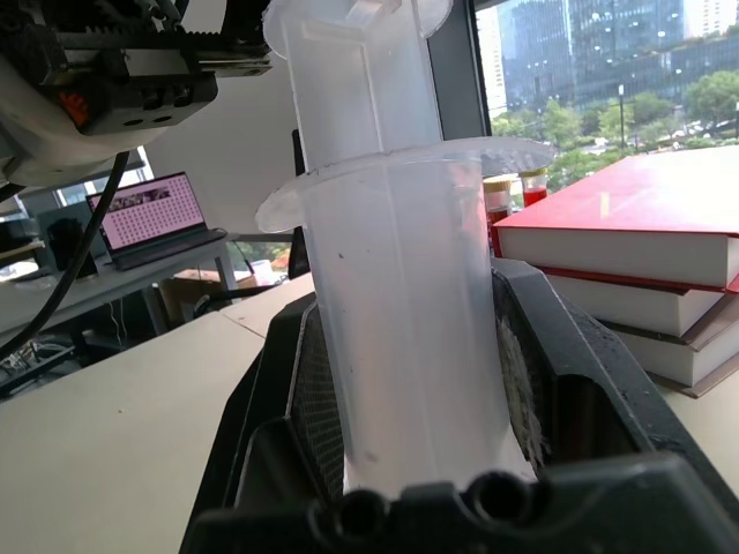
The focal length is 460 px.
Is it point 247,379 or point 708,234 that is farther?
point 708,234

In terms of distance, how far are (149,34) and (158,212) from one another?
4.406 ft

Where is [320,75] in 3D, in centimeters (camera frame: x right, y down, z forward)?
(-0.8, -3.7, 8.4)

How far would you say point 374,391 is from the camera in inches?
3.29

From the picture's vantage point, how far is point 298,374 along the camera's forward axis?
0.072m

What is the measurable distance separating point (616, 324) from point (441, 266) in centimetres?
29.6

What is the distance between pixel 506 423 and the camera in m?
0.087

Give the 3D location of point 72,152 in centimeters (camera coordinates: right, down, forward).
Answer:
(-11.1, -4.7, 17.2)

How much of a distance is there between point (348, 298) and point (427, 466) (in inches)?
1.38

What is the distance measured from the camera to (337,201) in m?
0.079

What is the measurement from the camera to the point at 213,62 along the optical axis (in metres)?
0.142

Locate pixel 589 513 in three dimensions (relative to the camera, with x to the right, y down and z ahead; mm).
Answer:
(26, 27, 51)

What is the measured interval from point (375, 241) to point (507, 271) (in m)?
0.026

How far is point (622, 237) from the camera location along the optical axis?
28.7 centimetres

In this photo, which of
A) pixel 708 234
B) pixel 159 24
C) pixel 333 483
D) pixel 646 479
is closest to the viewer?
pixel 646 479

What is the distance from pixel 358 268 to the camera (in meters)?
0.080

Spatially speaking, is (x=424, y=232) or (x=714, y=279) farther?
(x=714, y=279)

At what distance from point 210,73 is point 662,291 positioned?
0.927 ft

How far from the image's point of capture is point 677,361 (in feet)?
0.984

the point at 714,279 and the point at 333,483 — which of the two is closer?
the point at 333,483

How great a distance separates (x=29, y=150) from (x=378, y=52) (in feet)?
0.497

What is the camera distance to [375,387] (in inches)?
3.28

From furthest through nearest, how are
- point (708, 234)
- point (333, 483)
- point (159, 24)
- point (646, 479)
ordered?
point (708, 234)
point (159, 24)
point (333, 483)
point (646, 479)
